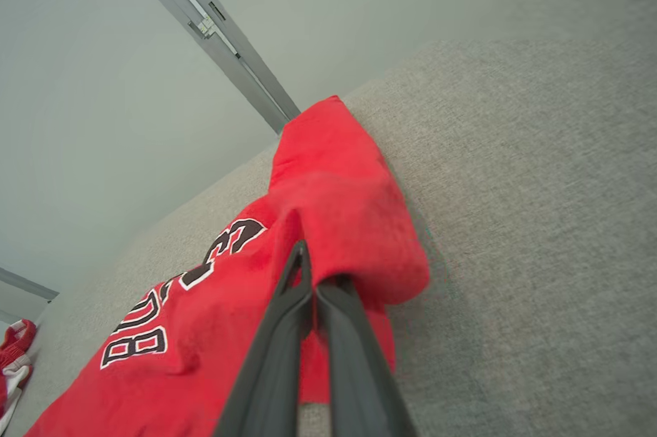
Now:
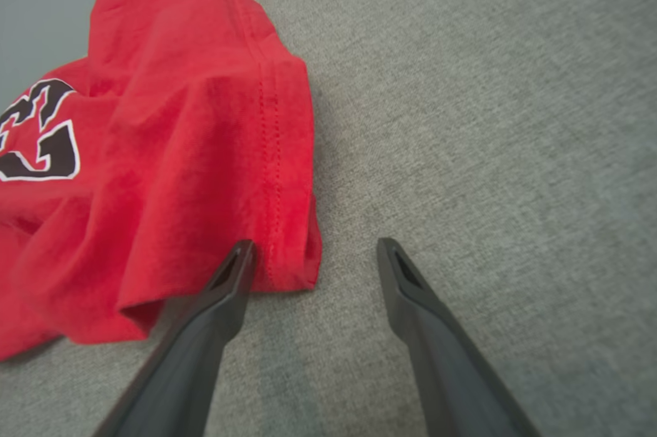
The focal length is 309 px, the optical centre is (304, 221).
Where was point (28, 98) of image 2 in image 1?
[229, 231]
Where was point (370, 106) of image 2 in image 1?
[597, 315]
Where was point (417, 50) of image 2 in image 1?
[646, 255]
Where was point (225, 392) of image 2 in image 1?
out of view
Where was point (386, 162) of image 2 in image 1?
[625, 388]
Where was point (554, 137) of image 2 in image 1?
out of view
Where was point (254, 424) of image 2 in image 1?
out of view
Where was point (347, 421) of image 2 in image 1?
out of view
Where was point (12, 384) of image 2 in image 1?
out of view
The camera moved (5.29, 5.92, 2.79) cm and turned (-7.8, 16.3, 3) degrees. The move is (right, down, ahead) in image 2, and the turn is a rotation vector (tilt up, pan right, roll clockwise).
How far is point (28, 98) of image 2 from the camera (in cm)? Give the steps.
In image 1: (229, 231)
Lens distortion: too large to triangulate
Depth by eye: about 18.6 cm
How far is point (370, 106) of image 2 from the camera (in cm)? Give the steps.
In image 1: (597, 315)
Lens distortion: too large to triangulate
Depth by eye: about 12.2 cm
